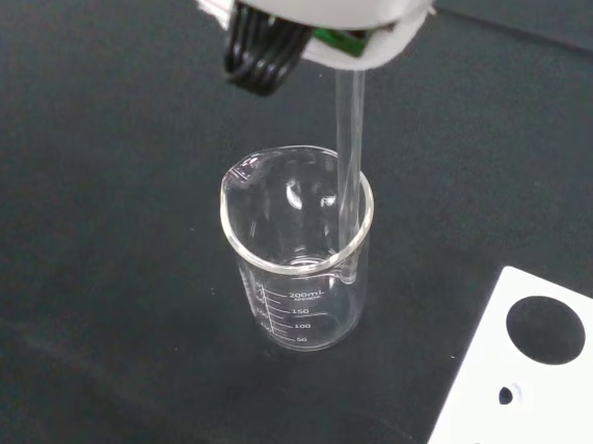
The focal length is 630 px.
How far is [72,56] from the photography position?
0.487m

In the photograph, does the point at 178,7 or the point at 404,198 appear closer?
the point at 404,198

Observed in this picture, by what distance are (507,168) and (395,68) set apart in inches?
4.48

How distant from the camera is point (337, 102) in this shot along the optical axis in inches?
17.42

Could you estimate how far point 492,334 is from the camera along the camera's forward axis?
0.253 metres

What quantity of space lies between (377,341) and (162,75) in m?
0.257

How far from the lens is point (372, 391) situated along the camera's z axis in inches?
13.01

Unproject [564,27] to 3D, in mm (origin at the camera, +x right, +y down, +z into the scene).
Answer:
(198, -144, 473)

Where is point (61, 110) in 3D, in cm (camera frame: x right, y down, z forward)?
(-16.6, -7.9, 45.6)

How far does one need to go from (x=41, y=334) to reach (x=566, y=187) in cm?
32.4

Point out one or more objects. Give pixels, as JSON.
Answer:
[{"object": "rod", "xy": [350, 158]}, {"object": "beaker", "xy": [296, 262]}]

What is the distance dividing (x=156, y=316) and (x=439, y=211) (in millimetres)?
181

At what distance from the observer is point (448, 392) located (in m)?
0.328

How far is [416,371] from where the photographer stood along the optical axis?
335 millimetres

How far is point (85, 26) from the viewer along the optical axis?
505 mm

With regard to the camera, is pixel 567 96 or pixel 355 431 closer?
pixel 355 431

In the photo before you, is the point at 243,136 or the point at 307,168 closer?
the point at 307,168

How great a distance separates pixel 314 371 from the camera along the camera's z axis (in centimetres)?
33.8
